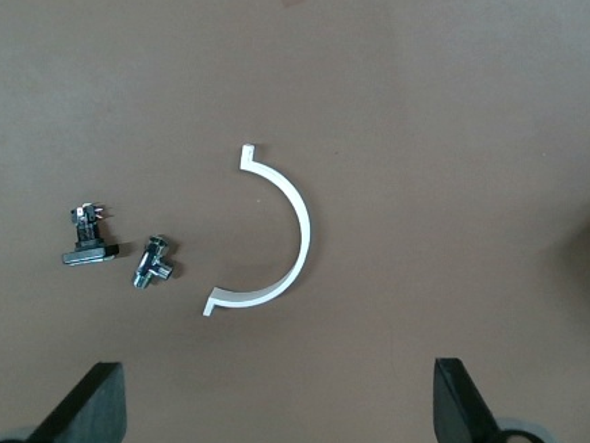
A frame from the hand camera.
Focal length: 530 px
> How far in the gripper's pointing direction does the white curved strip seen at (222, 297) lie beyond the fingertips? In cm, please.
Still 40.7 centimetres.
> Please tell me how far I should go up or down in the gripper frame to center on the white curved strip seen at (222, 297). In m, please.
Move the gripper 0.110 metres down.
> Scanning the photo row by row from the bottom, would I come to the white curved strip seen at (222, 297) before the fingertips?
No.
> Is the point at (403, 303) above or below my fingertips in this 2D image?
The point at (403, 303) appears above the fingertips in the 2D image.
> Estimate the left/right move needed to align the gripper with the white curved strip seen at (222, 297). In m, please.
Close to 0.093 metres to the left.
